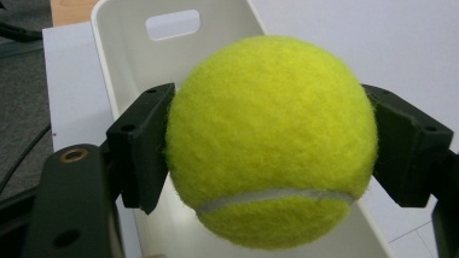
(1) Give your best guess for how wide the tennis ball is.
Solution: 5.2 centimetres
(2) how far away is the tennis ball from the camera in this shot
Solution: 5.2 centimetres
